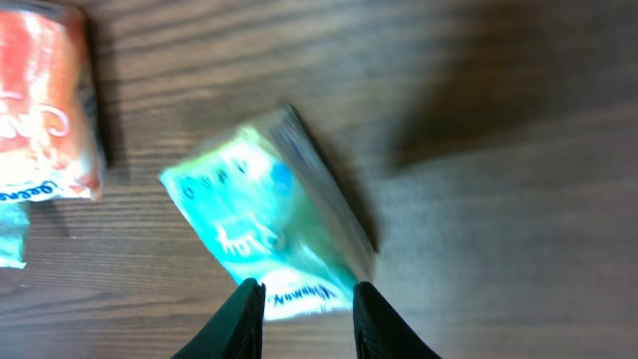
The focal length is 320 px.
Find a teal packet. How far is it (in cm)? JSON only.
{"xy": [257, 197], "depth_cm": 9.9}
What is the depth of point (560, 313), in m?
0.12
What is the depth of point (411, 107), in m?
0.10
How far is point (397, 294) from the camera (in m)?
0.14
